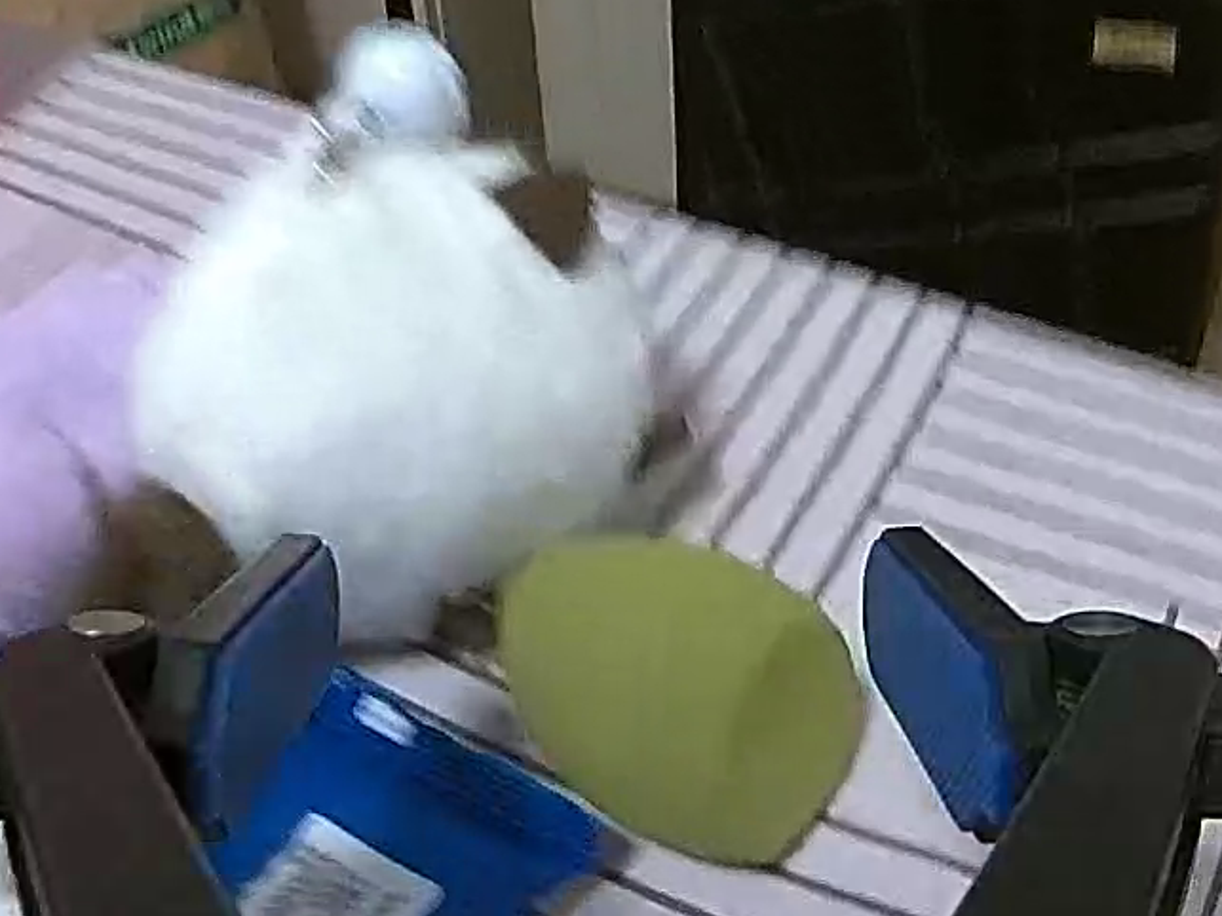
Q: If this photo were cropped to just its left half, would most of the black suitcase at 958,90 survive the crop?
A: no
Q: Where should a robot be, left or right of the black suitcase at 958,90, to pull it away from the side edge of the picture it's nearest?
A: left
